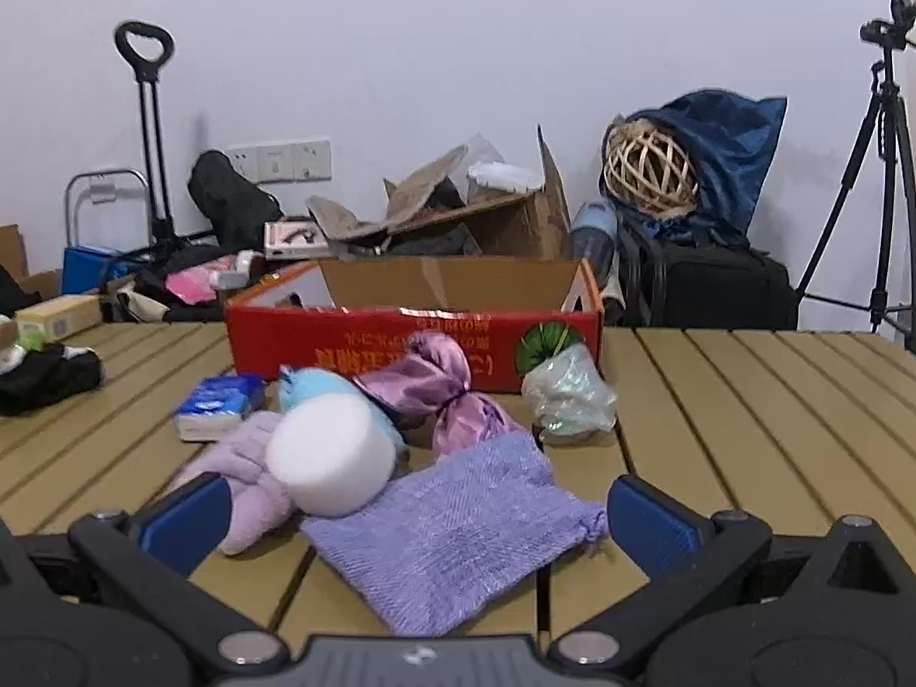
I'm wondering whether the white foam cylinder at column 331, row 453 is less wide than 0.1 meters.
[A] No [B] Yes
[B] Yes
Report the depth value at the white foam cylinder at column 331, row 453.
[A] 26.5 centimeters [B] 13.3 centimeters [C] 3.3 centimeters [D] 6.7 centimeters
[A] 26.5 centimeters
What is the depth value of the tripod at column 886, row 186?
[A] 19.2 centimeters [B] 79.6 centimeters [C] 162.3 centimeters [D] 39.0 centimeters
[B] 79.6 centimeters
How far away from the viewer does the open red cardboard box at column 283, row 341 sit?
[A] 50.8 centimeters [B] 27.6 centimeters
[A] 50.8 centimeters
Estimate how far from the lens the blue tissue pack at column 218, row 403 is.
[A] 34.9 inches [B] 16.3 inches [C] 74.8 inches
[B] 16.3 inches
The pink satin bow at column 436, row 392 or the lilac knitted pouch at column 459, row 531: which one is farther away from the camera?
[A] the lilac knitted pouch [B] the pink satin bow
[B] the pink satin bow
